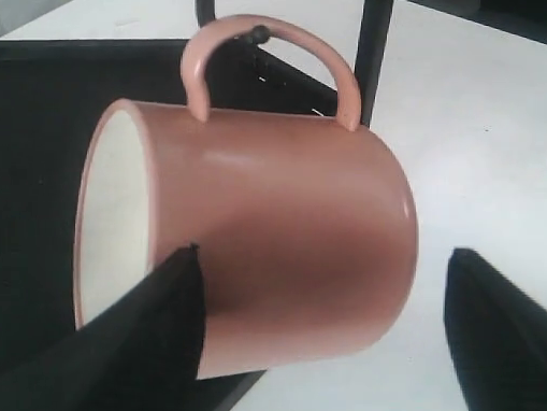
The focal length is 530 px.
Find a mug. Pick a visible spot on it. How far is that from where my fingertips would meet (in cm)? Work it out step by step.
Where the fingertips would meet: at (326, 285), depth ≈ 12.0 cm
Mug: at (294, 208), depth ≈ 14.0 cm
Forward = object depth − fingertip depth = 14.0 − 12.0 = 2.0 cm
Right of the fingertips ≈ -0.8 cm
Down from the fingertips ≈ -1.5 cm
Total distance = √(forward² + right² + down²) = √(2.0² + (-0.8)² + (-1.5)²) = 2.6 cm
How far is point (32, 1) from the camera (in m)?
0.74
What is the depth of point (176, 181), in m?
0.12
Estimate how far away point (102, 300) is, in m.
0.14
